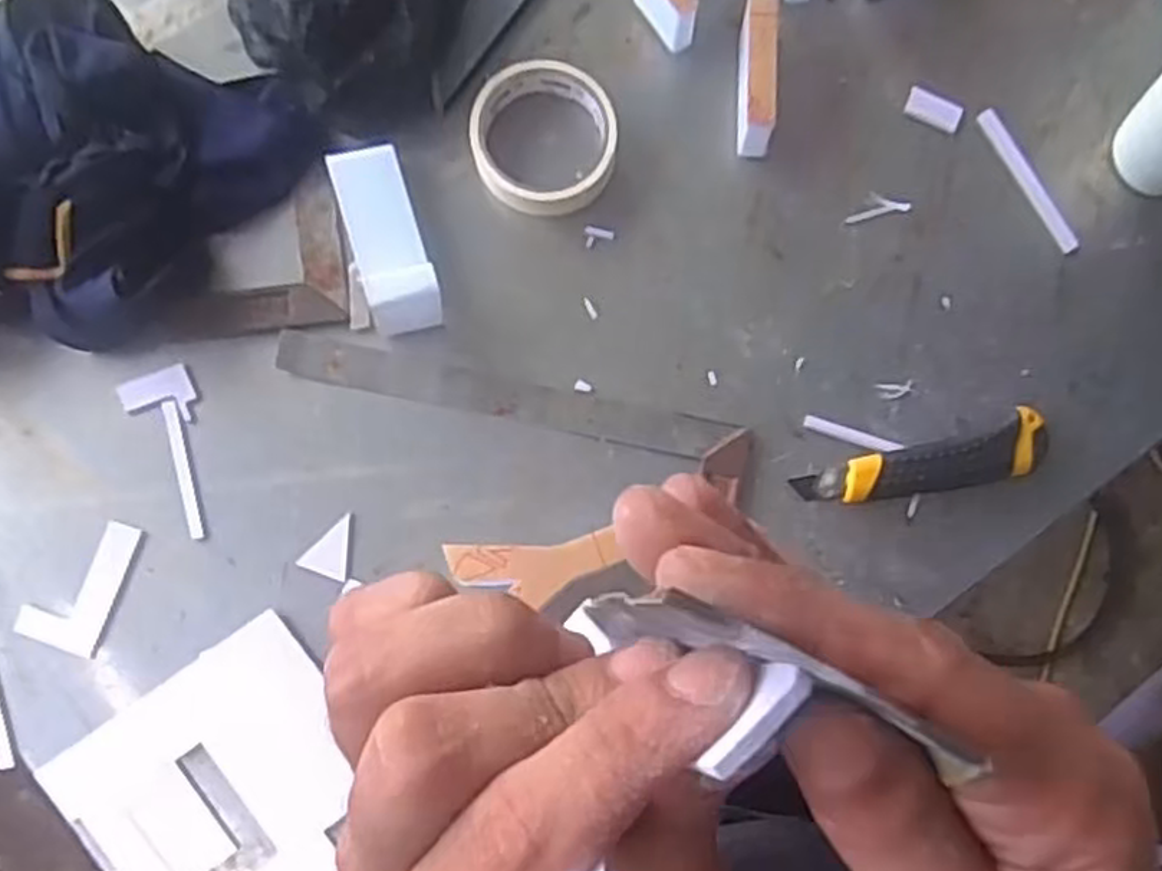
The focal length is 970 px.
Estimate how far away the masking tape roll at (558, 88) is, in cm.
60.8
